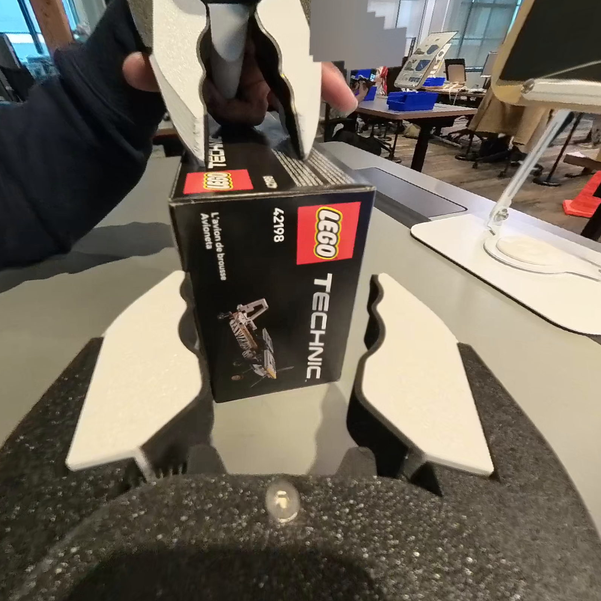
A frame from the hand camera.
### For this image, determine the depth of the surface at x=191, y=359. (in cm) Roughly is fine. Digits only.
8

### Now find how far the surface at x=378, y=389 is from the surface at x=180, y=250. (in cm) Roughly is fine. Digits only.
10

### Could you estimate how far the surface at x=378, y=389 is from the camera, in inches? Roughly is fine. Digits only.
3

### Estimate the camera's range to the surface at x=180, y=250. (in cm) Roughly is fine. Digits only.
13

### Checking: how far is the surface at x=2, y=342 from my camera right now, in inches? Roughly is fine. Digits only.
9

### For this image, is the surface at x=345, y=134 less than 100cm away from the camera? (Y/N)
N.

